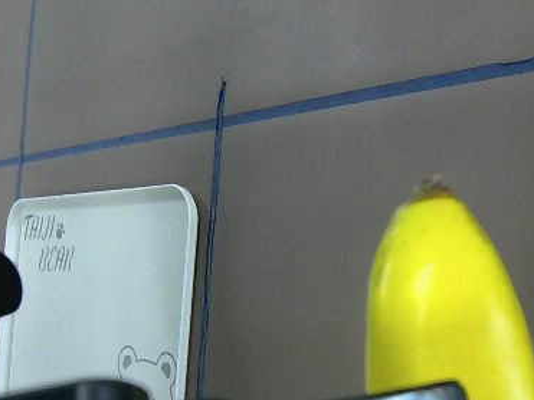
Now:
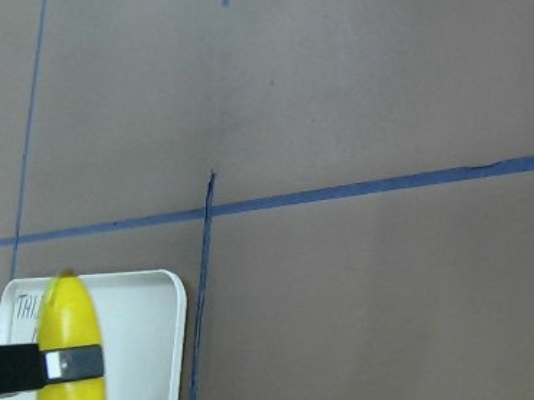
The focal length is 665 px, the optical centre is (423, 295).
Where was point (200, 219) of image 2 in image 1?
[211, 130]
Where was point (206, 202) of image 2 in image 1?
[217, 112]
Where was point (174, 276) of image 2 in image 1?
[185, 191]
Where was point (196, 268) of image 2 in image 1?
[207, 182]
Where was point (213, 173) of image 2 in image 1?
[224, 81]
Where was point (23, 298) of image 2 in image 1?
[30, 218]
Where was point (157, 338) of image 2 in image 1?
[168, 257]
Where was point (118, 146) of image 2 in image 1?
[124, 55]
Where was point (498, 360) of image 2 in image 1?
[532, 271]
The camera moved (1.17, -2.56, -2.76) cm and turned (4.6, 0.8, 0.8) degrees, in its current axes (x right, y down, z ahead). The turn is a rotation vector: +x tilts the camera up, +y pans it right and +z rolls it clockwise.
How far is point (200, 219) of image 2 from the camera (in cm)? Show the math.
In image 1: (211, 130)
Lens distortion: small
Corrected for the turn = (211, 130) rotated by (-4.6, -0.8, -0.8) degrees = (202, 188)
Shift in y = 188 - 219 = -31 px
Pixels from centre = 188 - 295 = -107 px
Depth = (focal length * move down - pixels from centre * move ahead) / shift = (665 * (-2.56) - (-107) * (-2.76)) / (-31) = (-1702.4 - 295.32) / (-31) = -1997.72 / (-31) = 64.4 cm
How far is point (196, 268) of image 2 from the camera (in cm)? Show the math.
In image 1: (207, 182)
Lens distortion: small
Corrected for the turn = (207, 182) rotated by (-4.6, -0.8, -0.8) degrees = (198, 239)
Shift in y = 239 - 268 = -29 px
Pixels from centre = 239 - 295 = -56 px
Depth = (focal length * move down - pixels from centre * move ahead) / shift = (665 * (-2.56) - (-56) * (-2.76)) / (-29) = (-1702.4 - 154.56) / (-29) = -1856.96 / (-29) = 64.0 cm
